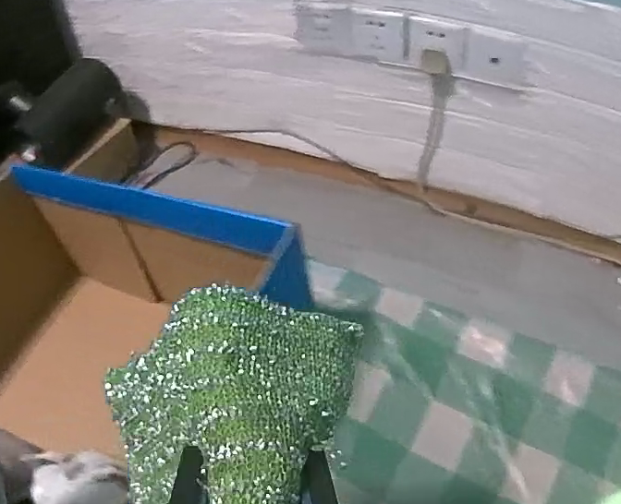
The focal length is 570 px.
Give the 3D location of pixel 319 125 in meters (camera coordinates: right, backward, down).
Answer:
(0.017, -0.967, -0.218)

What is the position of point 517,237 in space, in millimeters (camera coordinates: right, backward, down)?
(342, -906, -30)

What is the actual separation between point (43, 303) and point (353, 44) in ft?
2.001

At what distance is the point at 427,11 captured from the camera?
0.733 metres

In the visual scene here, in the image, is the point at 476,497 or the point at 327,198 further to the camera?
the point at 327,198

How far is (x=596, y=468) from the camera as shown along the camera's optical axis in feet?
0.959

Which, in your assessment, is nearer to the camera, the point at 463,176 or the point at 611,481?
the point at 611,481

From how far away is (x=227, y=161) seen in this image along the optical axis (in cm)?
108.3

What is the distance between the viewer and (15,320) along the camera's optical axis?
0.380m

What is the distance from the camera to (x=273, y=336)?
0.453ft

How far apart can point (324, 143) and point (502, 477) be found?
0.768 metres

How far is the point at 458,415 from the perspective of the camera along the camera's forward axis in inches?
12.49

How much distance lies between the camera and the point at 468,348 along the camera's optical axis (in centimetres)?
33.9

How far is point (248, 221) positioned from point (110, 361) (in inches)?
6.46

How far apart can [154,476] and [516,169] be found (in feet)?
2.759

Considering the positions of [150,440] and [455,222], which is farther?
[455,222]

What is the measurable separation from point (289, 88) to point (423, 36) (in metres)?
0.259

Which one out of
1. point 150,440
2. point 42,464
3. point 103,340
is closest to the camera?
point 150,440

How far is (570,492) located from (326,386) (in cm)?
23.9

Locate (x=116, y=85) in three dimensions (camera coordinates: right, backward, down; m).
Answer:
(-0.356, -1.007, -0.323)

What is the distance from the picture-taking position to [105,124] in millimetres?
1015

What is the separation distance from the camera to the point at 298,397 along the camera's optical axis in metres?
0.128

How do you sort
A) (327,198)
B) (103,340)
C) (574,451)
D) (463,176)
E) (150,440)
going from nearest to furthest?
(150,440), (574,451), (103,340), (463,176), (327,198)
